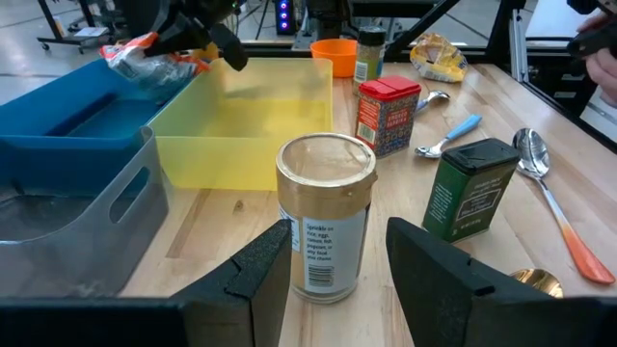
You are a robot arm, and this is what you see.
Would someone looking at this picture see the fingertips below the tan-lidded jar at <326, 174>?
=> Yes
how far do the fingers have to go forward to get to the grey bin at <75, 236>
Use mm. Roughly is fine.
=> 65 mm
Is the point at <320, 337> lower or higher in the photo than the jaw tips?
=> Lower
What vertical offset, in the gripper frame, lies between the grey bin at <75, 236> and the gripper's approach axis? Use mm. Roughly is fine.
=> Down 41 mm
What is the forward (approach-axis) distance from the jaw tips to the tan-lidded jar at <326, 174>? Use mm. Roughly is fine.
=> 66 mm
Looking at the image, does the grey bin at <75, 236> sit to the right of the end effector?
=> No
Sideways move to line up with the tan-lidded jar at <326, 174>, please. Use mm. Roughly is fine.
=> Left 2 mm
